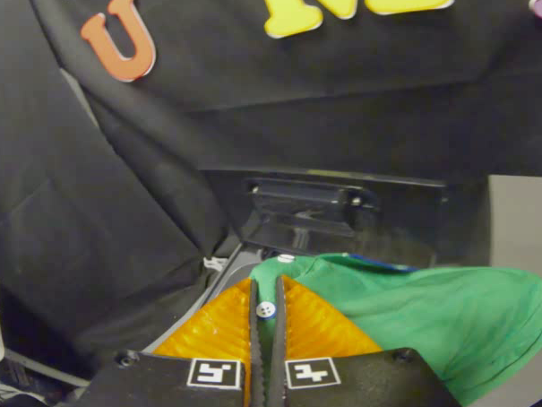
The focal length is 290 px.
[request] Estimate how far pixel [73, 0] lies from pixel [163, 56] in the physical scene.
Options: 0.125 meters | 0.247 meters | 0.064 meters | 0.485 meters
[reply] 0.485 meters
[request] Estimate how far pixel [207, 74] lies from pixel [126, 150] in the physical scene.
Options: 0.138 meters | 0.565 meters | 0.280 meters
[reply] 0.565 meters
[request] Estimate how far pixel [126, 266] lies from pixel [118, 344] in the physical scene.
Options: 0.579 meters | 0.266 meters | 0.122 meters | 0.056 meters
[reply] 0.579 meters
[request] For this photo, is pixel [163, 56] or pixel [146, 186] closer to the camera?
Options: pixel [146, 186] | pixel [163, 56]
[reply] pixel [163, 56]
